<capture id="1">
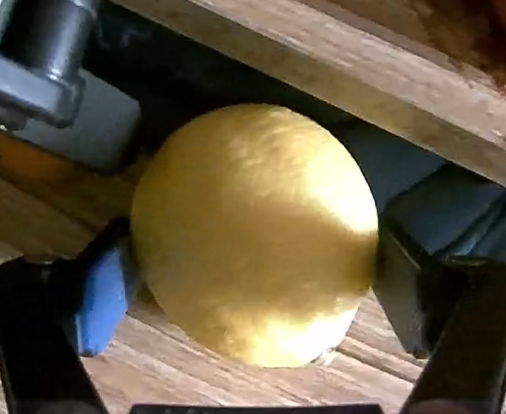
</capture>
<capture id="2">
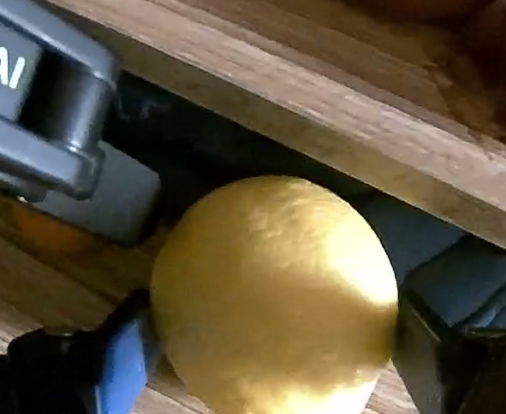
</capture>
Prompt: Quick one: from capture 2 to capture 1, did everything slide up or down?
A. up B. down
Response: A

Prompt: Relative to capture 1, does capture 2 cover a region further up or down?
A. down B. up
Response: B

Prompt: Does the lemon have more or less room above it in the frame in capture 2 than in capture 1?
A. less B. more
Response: B

